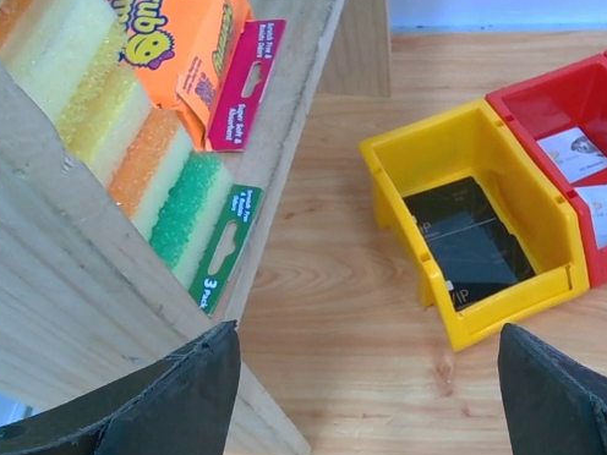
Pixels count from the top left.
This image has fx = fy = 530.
* **the yellow bin located at [459, 144] side relative to gripper (left/right):** right
